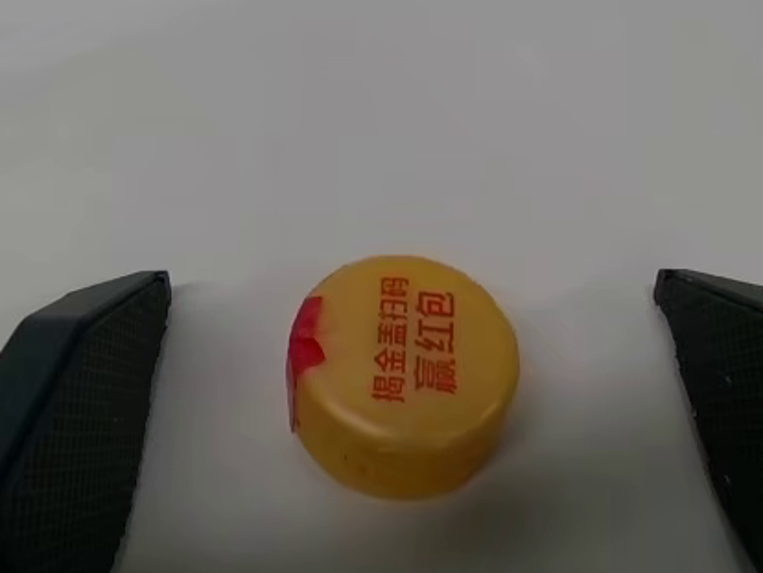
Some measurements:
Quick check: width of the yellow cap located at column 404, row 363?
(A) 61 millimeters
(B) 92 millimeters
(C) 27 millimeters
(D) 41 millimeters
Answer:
(C) 27 millimeters
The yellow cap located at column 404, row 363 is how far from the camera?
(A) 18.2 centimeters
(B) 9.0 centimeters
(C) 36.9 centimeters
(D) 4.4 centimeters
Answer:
(B) 9.0 centimeters
